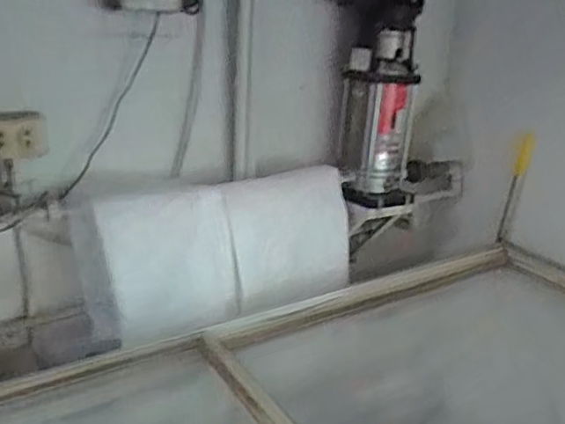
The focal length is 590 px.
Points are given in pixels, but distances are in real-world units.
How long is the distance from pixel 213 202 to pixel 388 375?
60.7 cm

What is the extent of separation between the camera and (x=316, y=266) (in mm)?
1362

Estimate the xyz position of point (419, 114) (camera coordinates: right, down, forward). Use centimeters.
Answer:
(35.5, -25.3, 153.8)

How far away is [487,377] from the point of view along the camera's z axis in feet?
4.71

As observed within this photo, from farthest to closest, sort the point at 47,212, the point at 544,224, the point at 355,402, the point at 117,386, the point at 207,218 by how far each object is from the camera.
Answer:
the point at 544,224 → the point at 355,402 → the point at 207,218 → the point at 47,212 → the point at 117,386

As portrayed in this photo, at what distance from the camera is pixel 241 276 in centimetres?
131.6

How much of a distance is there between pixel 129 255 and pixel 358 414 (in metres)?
0.66

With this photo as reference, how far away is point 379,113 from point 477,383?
697mm

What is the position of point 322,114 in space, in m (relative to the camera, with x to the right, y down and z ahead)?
(0.104, -0.253, 1.542)

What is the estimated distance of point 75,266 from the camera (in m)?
1.19

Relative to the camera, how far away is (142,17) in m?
1.07

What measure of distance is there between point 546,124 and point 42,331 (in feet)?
4.27

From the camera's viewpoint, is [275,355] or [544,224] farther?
[544,224]

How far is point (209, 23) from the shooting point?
45.71 inches

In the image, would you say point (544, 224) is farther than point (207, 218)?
Yes

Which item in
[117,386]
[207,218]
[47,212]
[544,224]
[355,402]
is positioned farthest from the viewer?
[544,224]

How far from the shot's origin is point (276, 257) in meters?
1.34

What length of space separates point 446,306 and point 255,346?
0.54 meters

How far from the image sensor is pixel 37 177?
1153 mm

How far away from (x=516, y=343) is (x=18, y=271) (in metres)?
1.14

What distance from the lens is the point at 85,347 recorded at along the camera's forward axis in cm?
124.6

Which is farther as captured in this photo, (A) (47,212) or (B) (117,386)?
(A) (47,212)

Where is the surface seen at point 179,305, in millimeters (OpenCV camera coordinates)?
(-223, 202, 1276)
